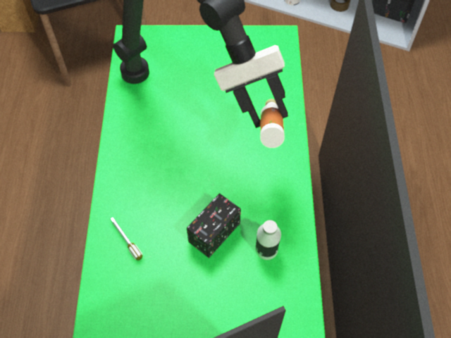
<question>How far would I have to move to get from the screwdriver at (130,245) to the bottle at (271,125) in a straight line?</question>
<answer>44 cm</answer>
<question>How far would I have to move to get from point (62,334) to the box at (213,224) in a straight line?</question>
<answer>99 cm</answer>
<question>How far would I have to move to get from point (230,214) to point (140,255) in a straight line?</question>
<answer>23 cm</answer>
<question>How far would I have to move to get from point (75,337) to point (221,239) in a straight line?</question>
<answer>39 cm</answer>
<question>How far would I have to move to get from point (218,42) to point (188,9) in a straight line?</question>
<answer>121 cm</answer>
